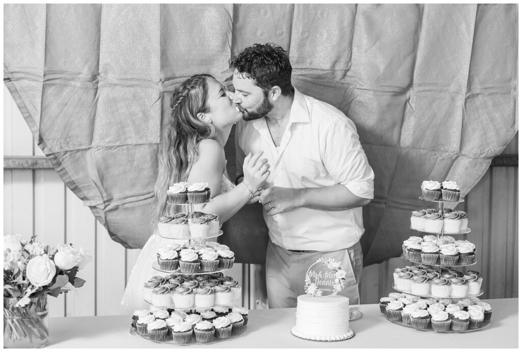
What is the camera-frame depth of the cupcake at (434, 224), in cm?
201.2
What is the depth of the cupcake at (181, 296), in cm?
178.8
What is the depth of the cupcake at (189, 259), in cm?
176.9
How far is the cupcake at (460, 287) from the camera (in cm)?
197.4
